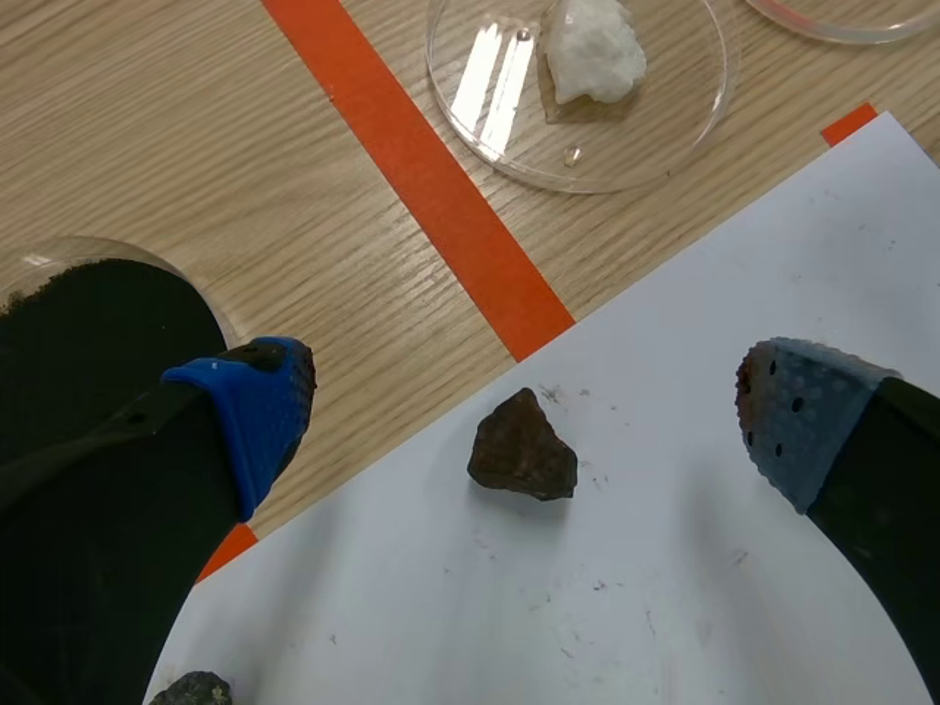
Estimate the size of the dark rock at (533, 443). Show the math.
Physical span ≈ 2.4 cm
Edge pixels: (478, 431), (574, 453)
Apparent span = √((574 - 478)² + (453 - 431)²) = 98 px
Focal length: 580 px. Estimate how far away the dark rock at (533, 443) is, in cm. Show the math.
Depth = focal length · physical span / apparent span = 580 · 2.4 / 98 = 14.2 cm
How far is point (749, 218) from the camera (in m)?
0.166
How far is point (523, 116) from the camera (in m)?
0.170
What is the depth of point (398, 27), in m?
0.175
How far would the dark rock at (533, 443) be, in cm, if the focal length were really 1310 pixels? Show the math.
Depth = focal length · physical span / apparent span = 1310 · 2.4 / 98 = 32.1 cm
